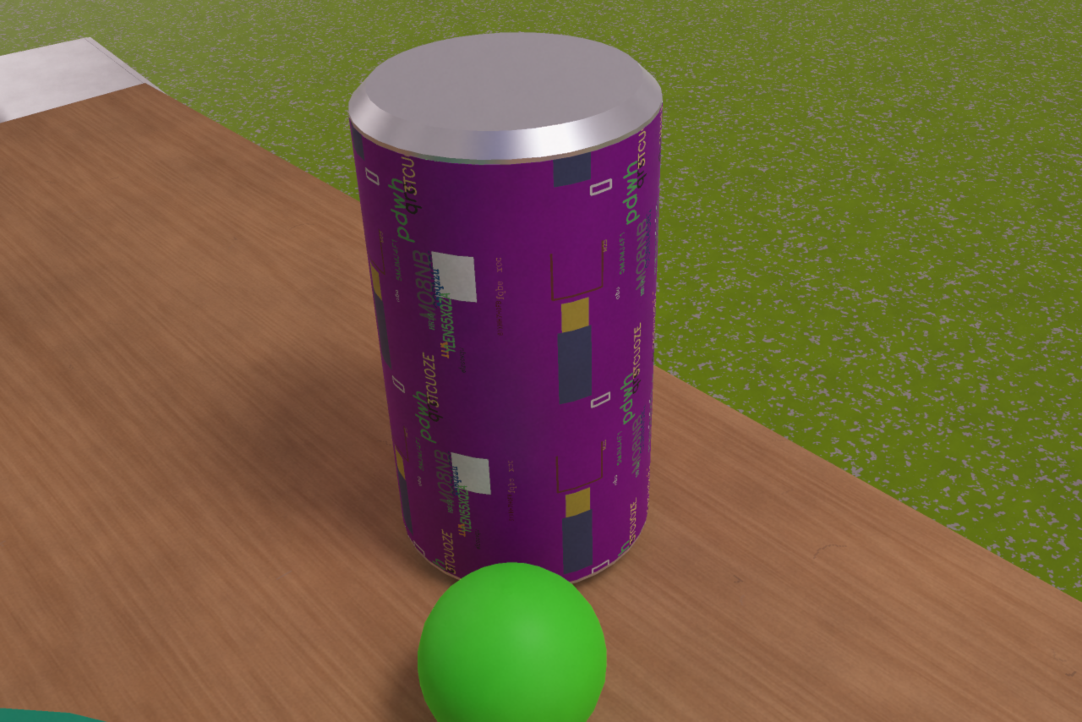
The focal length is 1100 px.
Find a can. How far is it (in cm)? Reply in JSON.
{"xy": [515, 293], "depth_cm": 22.1}
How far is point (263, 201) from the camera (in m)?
0.463
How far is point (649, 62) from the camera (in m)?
2.997
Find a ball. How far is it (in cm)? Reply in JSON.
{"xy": [511, 649], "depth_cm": 21.3}
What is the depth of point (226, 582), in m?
0.280
